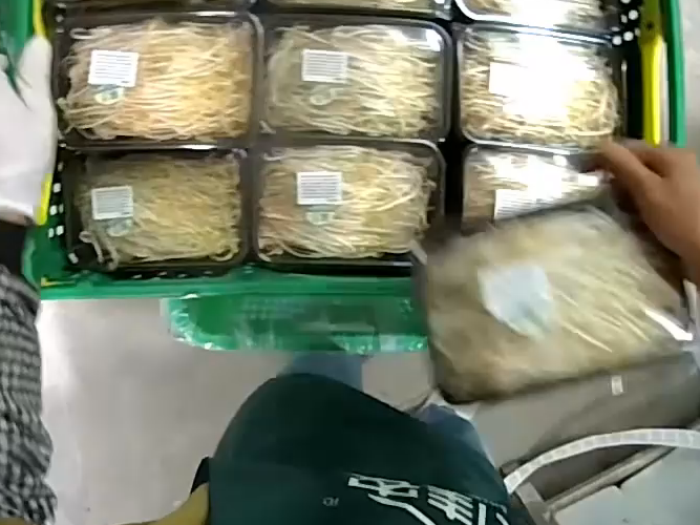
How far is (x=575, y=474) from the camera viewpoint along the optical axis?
1570 millimetres

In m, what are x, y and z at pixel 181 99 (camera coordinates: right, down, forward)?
(-0.137, -0.140, 0.525)

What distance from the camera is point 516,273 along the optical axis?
0.411m

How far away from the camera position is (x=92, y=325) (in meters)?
1.405

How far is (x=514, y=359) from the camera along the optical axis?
1.308 feet

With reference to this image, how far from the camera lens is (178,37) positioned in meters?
0.521

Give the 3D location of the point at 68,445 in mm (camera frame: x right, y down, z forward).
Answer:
(-657, 421, 1379)

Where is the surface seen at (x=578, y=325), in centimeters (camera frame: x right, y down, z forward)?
(14.6, 3.5, 39.4)

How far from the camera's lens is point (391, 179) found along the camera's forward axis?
0.613 m

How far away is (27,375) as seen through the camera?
384mm

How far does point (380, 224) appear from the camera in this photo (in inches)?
24.37

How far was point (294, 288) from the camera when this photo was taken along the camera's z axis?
58.5 cm
